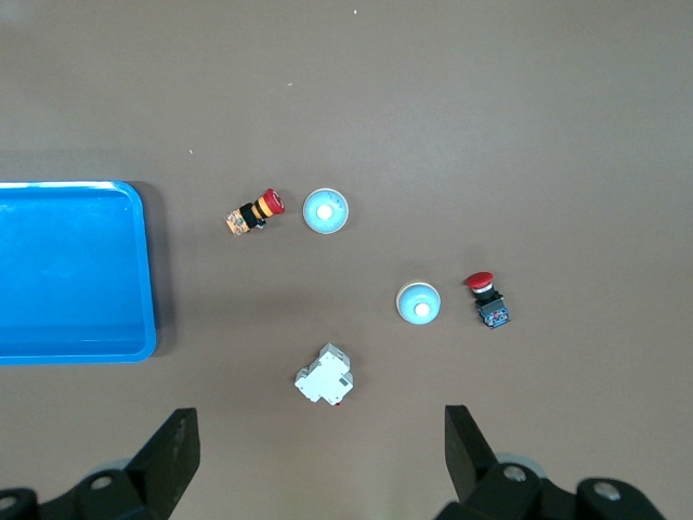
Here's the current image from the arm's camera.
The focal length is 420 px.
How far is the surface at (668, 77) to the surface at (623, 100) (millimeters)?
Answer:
Approx. 65 mm.
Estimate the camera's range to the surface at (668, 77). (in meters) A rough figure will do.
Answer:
Approx. 0.57 m.
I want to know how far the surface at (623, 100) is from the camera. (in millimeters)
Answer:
Approx. 572 mm.
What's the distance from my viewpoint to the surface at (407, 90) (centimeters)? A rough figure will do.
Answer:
Approx. 57 cm.
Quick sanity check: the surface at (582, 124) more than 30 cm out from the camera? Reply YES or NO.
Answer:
YES.
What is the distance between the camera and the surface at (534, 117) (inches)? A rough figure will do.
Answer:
Approx. 23 in.
